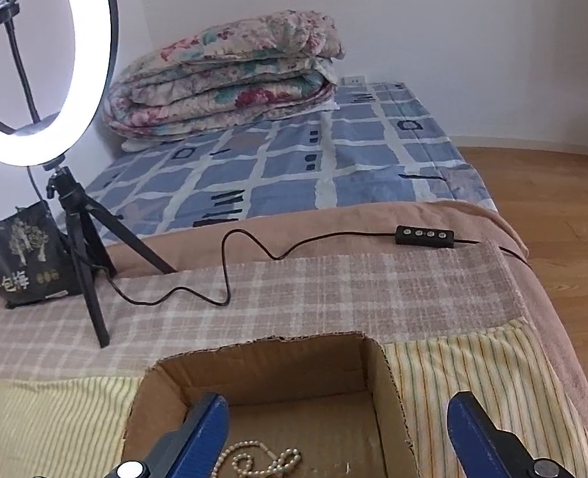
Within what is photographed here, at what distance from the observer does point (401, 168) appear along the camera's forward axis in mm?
611

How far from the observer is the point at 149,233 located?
1.920 feet

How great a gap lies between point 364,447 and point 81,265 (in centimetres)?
34.2

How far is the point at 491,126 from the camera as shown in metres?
1.378

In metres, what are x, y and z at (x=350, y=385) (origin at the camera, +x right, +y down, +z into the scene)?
(0.040, 0.106, 0.245)

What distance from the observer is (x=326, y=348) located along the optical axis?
231mm

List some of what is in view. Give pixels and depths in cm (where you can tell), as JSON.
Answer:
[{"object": "box", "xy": [400, 434], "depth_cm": 17.2}, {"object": "black bag", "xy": [23, 257]}, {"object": "tripod", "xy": [29, 46]}, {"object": "folded quilt", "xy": [223, 81], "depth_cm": 96.4}]

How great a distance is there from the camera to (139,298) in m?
0.414

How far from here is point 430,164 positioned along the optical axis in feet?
2.005

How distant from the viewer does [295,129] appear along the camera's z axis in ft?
2.949

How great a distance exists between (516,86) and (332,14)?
2.675 ft

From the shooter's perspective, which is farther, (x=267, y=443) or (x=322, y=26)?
(x=322, y=26)

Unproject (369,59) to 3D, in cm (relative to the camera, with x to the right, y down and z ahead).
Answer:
(27.7, -73.5, 131.0)

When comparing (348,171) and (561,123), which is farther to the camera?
(561,123)

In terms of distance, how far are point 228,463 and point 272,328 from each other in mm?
140

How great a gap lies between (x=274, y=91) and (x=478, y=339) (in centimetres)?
89.9

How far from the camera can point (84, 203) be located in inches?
13.95

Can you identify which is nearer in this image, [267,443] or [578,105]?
[267,443]
